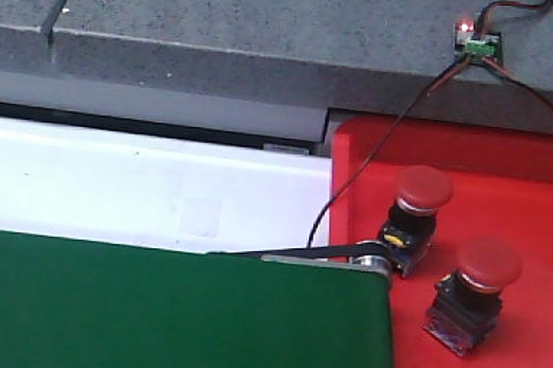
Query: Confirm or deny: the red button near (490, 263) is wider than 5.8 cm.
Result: no
